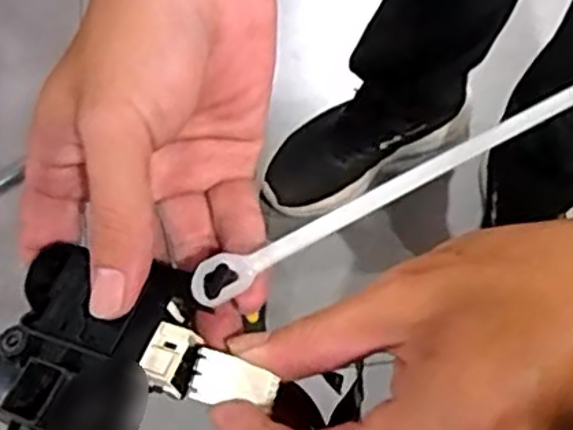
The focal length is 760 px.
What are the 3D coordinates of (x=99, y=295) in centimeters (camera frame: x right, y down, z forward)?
(-5.7, 2.4, 22.8)

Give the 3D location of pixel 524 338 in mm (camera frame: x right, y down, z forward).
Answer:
(58, 30, 188)

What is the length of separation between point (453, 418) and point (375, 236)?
638mm

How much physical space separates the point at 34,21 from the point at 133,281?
0.805 m

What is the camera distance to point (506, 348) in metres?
0.187

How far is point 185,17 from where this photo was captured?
223 millimetres

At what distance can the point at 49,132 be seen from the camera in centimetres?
23.8

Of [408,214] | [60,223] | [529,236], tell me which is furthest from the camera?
[408,214]

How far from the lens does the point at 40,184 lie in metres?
0.250

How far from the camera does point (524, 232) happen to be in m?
0.207

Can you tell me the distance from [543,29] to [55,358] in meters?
0.640

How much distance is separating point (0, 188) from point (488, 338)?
73.7 cm

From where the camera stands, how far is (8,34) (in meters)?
0.931

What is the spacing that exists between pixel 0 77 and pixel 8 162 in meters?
0.125

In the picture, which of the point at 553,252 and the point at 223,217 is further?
the point at 223,217

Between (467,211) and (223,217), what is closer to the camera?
(223,217)

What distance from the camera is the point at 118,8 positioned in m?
0.218

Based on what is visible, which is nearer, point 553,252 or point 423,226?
point 553,252

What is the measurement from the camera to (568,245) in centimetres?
20.0

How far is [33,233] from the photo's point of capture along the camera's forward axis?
0.259 metres

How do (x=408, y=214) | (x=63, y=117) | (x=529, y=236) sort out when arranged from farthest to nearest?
(x=408, y=214) → (x=63, y=117) → (x=529, y=236)

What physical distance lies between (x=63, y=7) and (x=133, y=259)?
81.2cm

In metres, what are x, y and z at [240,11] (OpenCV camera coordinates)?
(-0.015, -0.063, 0.239)
